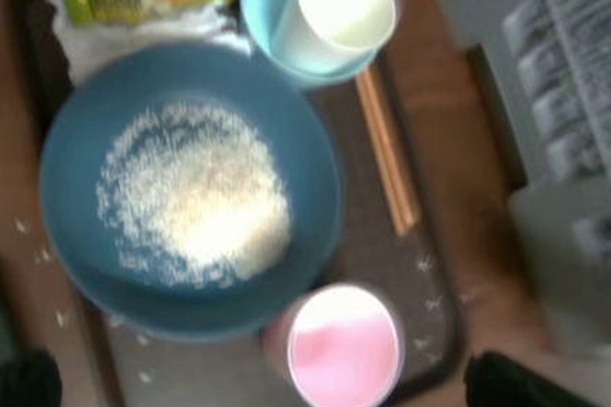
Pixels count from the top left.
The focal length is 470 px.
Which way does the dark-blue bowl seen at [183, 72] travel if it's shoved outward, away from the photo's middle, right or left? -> left
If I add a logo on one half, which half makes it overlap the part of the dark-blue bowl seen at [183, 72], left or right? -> left
